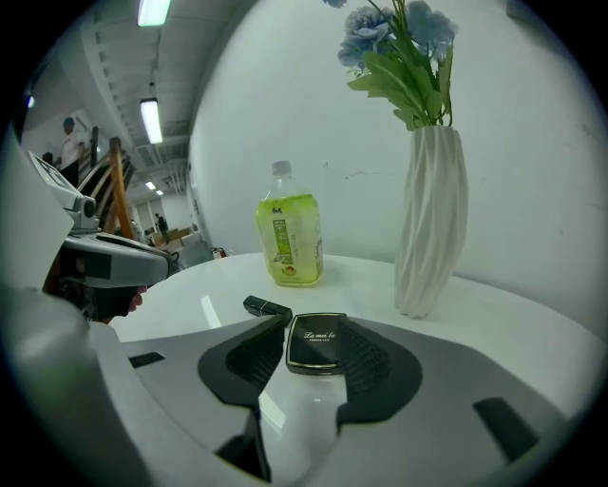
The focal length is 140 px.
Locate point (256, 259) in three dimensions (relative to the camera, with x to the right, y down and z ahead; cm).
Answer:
(-14.6, 3.0, 38.0)

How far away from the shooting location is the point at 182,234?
340.1 centimetres

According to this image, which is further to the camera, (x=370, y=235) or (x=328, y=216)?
(x=328, y=216)

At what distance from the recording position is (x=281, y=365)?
0.126m

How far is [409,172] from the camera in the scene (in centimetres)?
11.5

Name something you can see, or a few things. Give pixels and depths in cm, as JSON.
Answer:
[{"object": "compact", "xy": [316, 343], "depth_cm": 13.1}, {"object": "lipstick", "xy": [267, 307], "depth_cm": 18.3}]

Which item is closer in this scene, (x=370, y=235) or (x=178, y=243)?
(x=370, y=235)

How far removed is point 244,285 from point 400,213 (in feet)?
1.122

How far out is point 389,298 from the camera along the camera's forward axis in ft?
0.647

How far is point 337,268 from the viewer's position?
11.49 inches

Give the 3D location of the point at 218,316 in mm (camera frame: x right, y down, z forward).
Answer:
(-147, 110, 197)

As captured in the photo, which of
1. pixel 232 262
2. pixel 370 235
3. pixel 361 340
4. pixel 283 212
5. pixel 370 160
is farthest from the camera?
pixel 232 262

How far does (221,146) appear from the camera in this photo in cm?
76.4

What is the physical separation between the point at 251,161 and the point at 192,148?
231.3cm

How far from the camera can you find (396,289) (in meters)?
0.167

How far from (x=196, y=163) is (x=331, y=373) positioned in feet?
8.527

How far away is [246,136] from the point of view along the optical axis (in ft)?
1.729

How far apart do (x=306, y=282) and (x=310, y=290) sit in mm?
15
